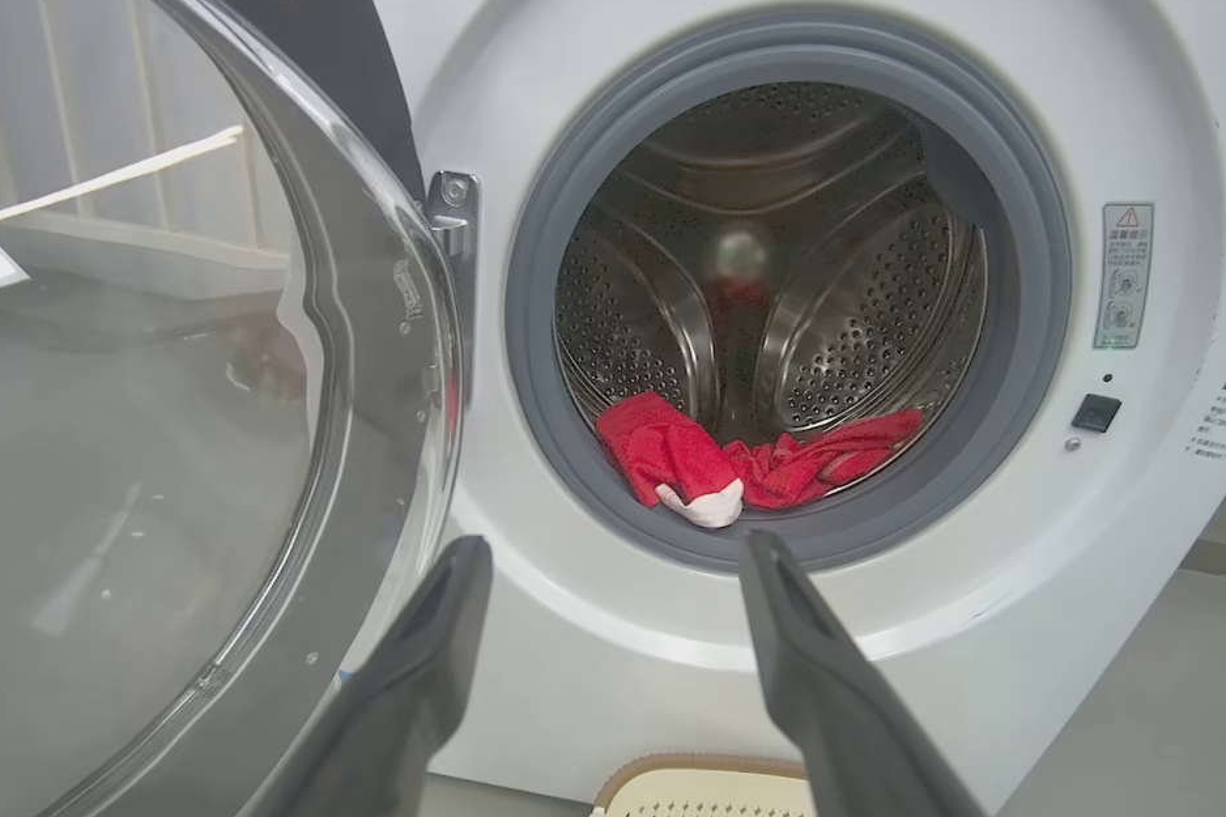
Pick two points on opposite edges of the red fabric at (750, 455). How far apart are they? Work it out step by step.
Real size ~ 21.7 cm
Endpoints: (608, 447), (880, 463)
Size in pixels = sqrt((880 - 608)**2 + (463 - 447)**2) = 272 px
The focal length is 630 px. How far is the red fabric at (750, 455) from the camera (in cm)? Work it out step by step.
Distance = focal length * real size / size in pixels = 630 * 21.7 / 272 = 50.3 cm
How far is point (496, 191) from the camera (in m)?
0.375
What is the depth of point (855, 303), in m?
0.672
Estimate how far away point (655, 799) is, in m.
0.518
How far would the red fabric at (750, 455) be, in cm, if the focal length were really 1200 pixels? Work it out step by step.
Distance = focal length * real size / size in pixels = 1200 * 21.7 / 272 = 95.7 cm
